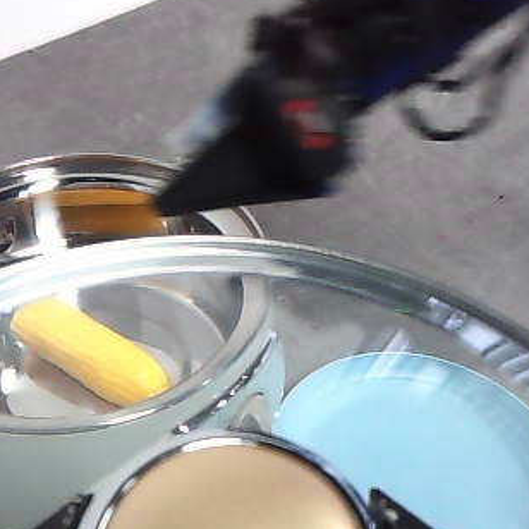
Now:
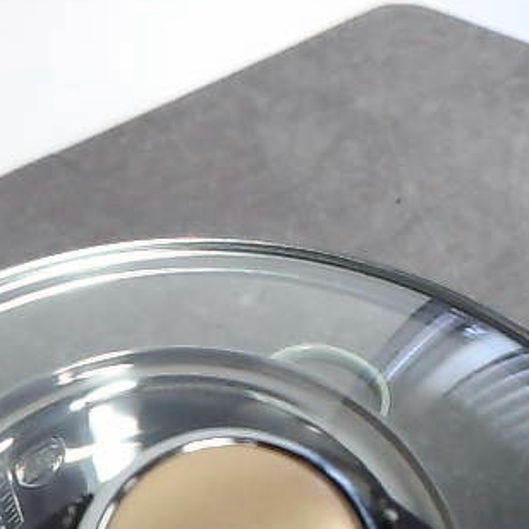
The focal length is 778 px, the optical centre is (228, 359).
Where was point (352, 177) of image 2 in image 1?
hidden
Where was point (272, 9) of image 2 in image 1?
out of view
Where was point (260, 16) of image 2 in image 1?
out of view
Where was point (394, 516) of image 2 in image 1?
on the gripper
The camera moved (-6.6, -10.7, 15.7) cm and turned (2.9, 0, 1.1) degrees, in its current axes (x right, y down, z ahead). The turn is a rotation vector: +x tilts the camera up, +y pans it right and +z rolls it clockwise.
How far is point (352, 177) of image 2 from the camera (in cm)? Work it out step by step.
In image 1: hidden, so can't triangulate
Depth by eye ≈ 74.2 cm
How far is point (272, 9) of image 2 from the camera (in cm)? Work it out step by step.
In image 1: out of view, so can't triangulate
Depth by eye ≈ 89.4 cm
